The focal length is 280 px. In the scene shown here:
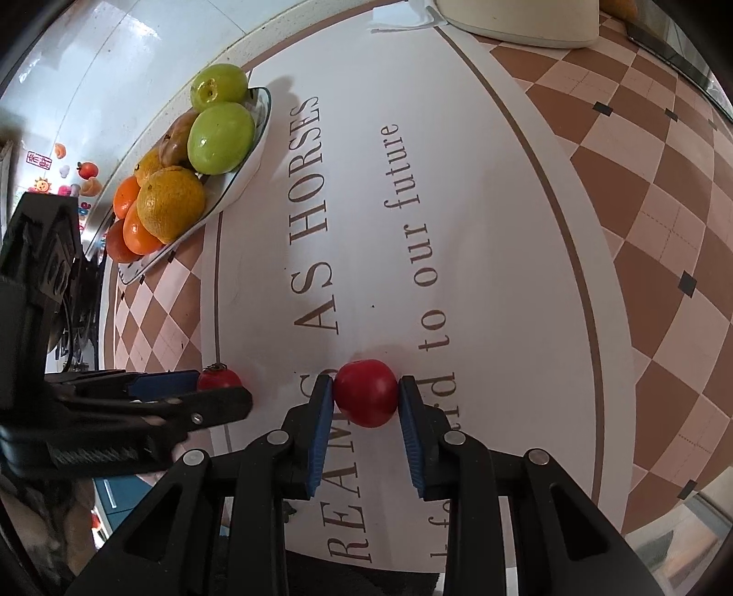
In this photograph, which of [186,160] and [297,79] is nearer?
[186,160]

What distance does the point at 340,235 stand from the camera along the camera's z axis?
5.99 inches

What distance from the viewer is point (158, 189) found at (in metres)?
0.153

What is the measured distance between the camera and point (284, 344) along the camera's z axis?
0.157 meters

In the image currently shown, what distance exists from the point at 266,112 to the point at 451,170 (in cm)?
14.5

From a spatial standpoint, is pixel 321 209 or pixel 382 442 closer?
pixel 382 442

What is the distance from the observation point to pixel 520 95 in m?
0.118

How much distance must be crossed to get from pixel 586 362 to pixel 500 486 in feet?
0.239

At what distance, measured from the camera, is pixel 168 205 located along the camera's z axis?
160 mm

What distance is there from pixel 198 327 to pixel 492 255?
20.7 cm

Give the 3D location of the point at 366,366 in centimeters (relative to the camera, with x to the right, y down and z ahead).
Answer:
(0.1, 2.3, 11.7)

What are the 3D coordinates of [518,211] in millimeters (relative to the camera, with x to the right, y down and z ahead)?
(74, -48, 115)

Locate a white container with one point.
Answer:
[517, 20]

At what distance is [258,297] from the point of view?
0.560 ft

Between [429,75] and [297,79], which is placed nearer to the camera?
[429,75]

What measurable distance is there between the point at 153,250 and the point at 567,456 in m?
0.344

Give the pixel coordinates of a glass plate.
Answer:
[242,181]

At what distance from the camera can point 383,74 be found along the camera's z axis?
160 millimetres

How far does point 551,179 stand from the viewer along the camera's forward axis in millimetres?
109
